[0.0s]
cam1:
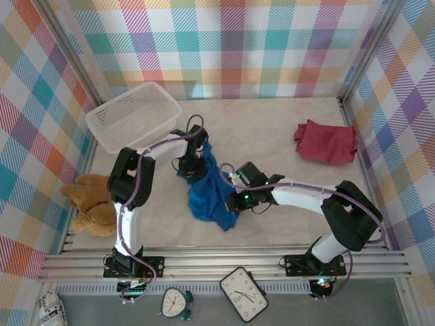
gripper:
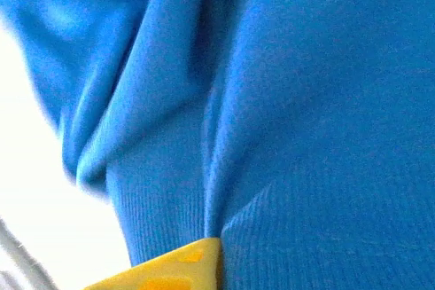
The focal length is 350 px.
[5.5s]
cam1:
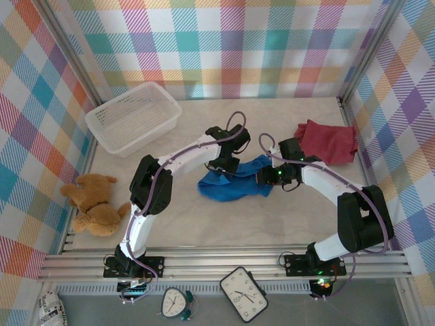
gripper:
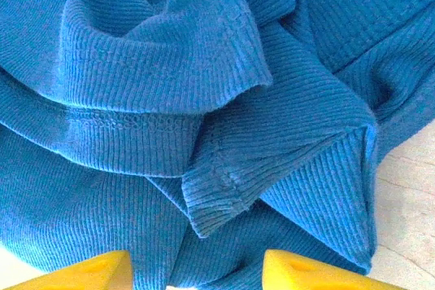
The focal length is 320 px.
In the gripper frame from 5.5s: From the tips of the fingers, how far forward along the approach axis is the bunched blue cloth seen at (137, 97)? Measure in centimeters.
1.7 cm.
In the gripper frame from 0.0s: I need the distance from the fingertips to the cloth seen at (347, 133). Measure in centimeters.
4.4 cm.
